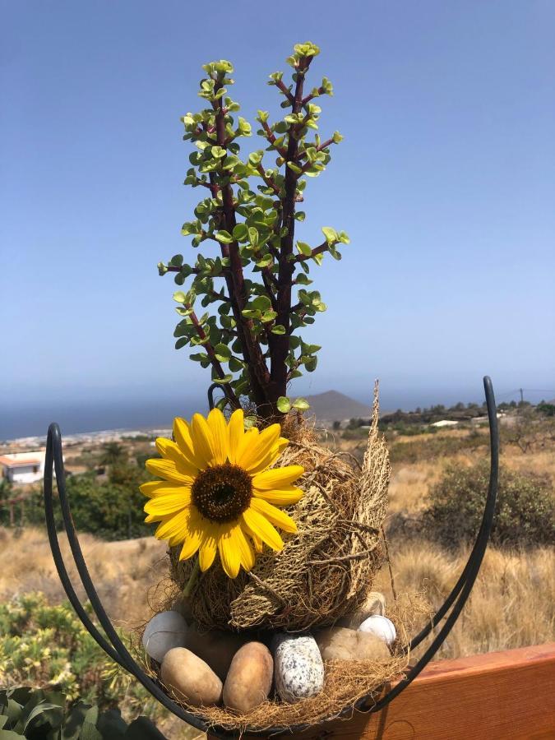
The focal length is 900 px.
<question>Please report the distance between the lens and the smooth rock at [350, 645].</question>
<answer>68 cm.</answer>
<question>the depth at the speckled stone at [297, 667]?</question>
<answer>63 cm.</answer>
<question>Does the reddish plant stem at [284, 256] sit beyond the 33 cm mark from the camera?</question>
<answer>Yes.</answer>
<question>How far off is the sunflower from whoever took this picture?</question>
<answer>64 cm.</answer>
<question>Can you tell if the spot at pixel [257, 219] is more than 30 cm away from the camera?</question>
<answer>Yes.</answer>
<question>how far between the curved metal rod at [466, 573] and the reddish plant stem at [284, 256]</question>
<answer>27 cm.</answer>
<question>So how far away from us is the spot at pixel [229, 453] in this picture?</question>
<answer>65 cm.</answer>
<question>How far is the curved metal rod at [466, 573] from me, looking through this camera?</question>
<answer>67 cm.</answer>
